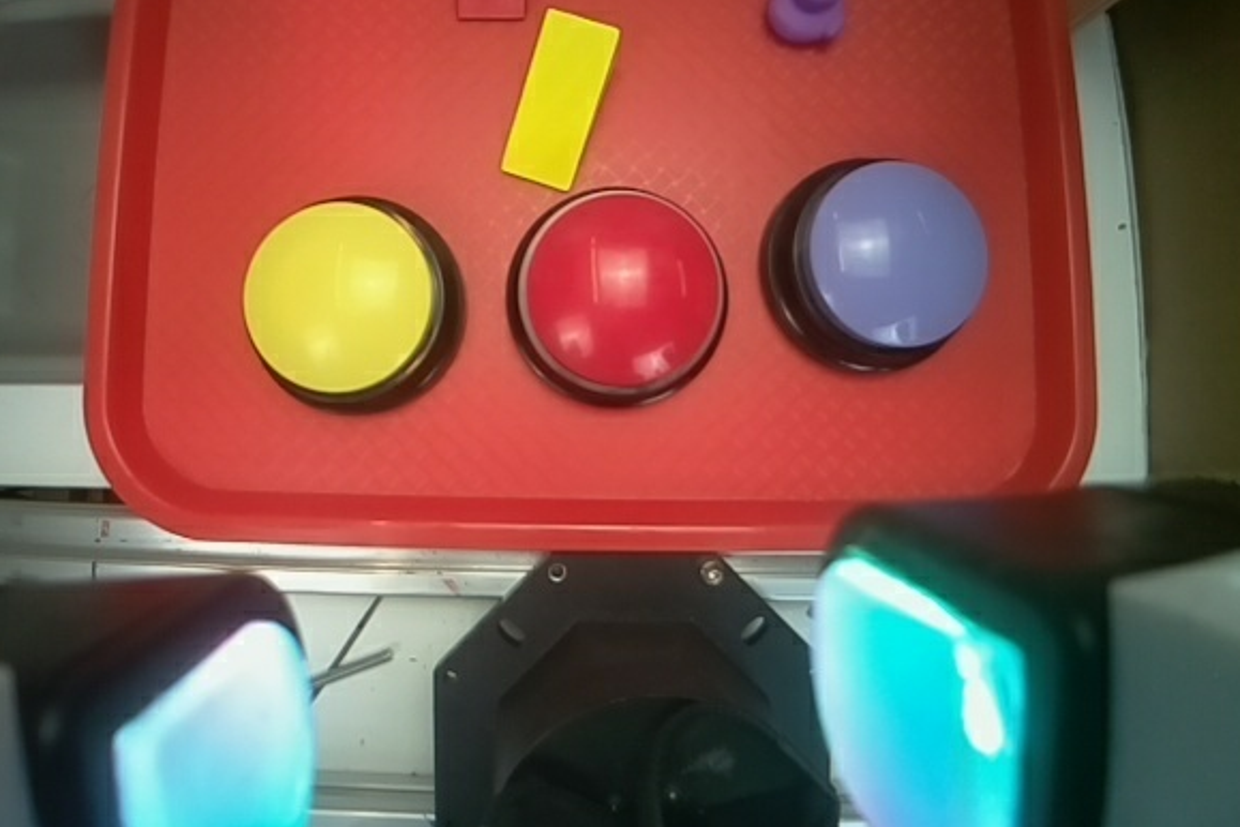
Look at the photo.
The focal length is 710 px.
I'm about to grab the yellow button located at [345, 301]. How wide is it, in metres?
Best guess: 0.073 m.
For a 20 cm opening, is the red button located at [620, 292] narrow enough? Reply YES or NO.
YES.
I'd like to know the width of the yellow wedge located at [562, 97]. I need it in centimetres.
I'd estimate 3.1 cm.
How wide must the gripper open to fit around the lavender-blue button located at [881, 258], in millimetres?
75 mm wide.
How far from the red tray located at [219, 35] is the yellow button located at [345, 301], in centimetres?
About 14.3 cm.
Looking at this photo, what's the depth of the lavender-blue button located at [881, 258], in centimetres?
The lavender-blue button located at [881, 258] sits about 26.3 cm away.
